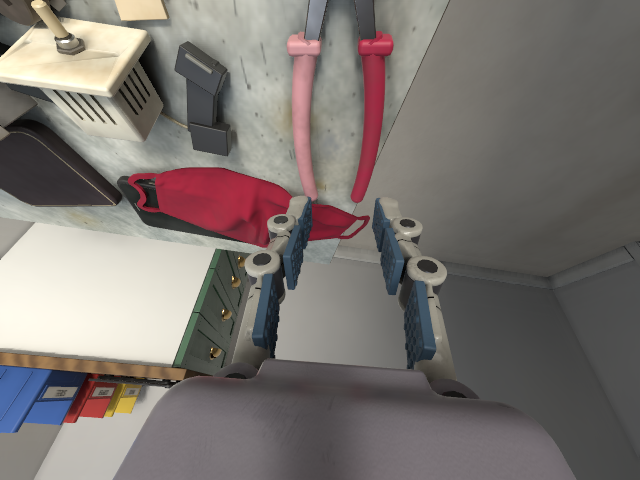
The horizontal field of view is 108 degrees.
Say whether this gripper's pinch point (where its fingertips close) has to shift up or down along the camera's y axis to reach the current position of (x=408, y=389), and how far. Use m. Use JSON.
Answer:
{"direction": "down", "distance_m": 0.039}

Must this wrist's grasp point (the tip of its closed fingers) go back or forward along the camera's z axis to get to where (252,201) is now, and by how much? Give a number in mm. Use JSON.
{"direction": "forward", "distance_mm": 78}

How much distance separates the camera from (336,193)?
221 millimetres

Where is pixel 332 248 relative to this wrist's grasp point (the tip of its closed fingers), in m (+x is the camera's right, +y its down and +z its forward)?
(0.003, 0.019, 0.165)

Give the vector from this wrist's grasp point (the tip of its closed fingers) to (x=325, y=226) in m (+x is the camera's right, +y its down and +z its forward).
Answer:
(-0.007, -0.007, 0.122)

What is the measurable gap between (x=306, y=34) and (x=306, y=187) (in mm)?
102

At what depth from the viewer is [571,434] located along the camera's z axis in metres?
1.273

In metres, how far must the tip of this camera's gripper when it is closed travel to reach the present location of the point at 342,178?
0.081

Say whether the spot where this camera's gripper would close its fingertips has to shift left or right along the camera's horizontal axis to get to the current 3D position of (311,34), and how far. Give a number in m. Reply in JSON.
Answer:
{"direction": "left", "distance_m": 0.018}

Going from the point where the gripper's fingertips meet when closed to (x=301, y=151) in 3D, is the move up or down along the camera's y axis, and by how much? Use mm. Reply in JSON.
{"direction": "up", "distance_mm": 57}

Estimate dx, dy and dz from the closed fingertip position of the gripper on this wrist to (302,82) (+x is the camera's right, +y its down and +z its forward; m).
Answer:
(-0.023, -0.082, -0.006)

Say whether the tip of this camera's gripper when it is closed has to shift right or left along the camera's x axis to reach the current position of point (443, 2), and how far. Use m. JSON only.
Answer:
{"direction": "right", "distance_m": 0.046}

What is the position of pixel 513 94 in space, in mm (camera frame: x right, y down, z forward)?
(663, -498, 796)

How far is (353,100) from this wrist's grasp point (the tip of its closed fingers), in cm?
8.4

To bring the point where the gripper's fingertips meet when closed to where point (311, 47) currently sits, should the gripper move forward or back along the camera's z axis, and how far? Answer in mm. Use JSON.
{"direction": "back", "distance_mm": 20}

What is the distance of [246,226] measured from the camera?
0.251 metres

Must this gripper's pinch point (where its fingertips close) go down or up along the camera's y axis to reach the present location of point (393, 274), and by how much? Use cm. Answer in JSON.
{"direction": "down", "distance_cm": 2.3}

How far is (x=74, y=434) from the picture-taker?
95.4 centimetres
